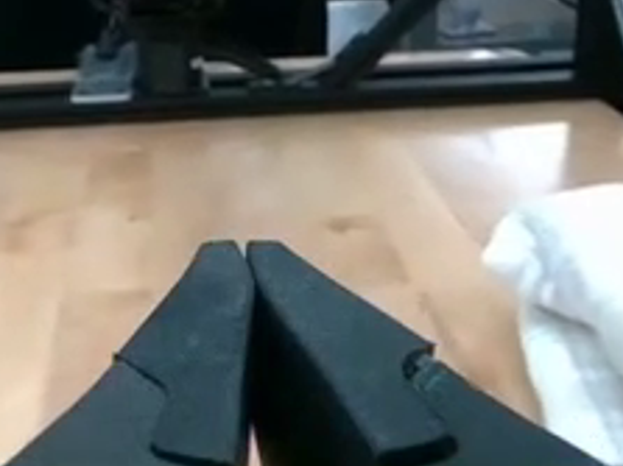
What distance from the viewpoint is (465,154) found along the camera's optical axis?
2.319ft

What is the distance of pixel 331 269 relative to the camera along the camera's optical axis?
1.765 feet

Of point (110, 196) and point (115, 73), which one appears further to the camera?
point (115, 73)

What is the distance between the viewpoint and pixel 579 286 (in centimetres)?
37.7

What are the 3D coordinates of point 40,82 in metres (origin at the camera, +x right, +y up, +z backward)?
(-0.259, 0.144, -0.829)

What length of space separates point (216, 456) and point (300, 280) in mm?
35

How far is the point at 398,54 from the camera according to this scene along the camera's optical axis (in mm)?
922

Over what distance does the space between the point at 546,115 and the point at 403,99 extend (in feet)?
0.389

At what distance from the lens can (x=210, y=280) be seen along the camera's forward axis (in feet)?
0.309

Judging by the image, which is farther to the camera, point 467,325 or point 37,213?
point 37,213

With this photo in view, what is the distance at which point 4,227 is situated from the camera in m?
0.587

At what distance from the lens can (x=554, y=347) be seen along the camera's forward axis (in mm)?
413

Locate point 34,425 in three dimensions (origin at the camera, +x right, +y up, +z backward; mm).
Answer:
(-124, -86, -398)

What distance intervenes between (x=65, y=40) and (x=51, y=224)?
1109mm

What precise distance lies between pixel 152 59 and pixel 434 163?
252 mm

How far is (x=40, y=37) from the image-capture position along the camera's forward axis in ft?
5.255

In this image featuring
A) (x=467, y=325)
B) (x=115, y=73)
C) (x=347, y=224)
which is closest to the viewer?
(x=467, y=325)

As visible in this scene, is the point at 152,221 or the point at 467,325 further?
the point at 152,221

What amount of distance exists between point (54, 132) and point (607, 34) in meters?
0.487

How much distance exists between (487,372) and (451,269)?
0.103 m

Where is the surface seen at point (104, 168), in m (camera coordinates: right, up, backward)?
(-0.161, 0.050, -0.684)

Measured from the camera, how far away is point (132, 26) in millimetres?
737

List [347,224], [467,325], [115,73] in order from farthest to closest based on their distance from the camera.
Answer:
[115,73]
[347,224]
[467,325]
